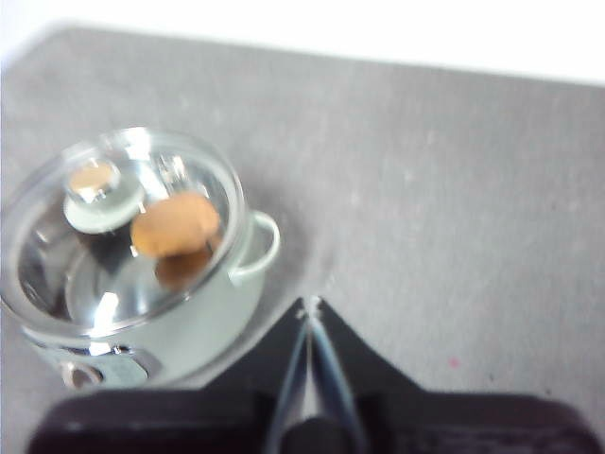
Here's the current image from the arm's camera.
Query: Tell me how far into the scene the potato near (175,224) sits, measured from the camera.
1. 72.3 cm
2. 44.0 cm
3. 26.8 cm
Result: 2
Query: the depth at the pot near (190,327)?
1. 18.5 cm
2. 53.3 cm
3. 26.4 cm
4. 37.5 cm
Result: 4
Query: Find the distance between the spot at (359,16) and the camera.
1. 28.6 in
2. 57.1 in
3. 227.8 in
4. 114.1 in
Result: 1
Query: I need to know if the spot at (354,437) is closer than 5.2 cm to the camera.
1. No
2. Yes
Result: 1
